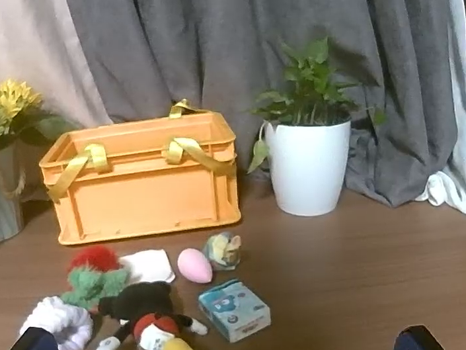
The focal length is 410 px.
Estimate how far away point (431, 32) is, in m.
0.531
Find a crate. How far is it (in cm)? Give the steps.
Pixel: (147, 181)
Endpoints: (45, 187), (236, 159)
Apparent size = sqrt((236 - 45)^2 + (187 - 159)^2) = 193 px
True size: about 28.3 cm
Depth = focal length * true size / apparent size = 410 * 28.3 / 193 = 60.1 cm
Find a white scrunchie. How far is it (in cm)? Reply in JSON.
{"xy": [61, 327], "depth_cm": 38.6}
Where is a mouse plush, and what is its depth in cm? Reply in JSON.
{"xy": [150, 323], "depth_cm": 36.5}
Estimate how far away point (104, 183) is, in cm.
57.9
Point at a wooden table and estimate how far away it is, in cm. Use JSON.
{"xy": [385, 284], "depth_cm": 48.3}
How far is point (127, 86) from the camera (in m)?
0.704
